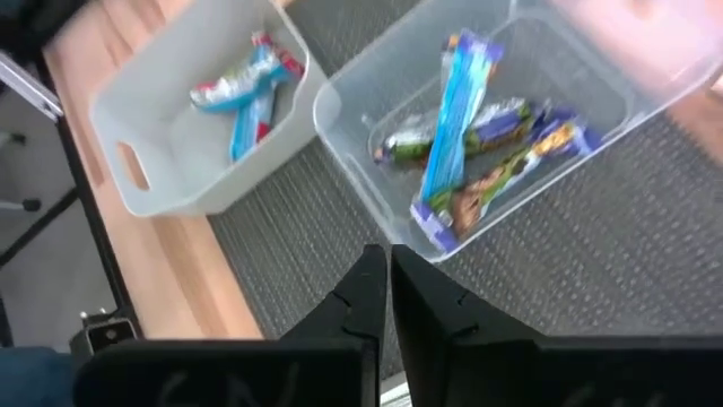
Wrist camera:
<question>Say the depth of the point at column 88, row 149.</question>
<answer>Its depth is about 0.443 meters.</answer>
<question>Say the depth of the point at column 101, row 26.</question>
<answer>Its depth is about 0.465 meters.</answer>
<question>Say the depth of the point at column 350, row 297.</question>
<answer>Its depth is about 0.072 meters.</answer>
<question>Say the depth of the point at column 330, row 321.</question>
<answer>Its depth is about 0.063 meters.</answer>
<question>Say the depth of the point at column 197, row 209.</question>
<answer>Its depth is about 0.326 meters.</answer>
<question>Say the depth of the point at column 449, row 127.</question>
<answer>Its depth is about 0.253 meters.</answer>
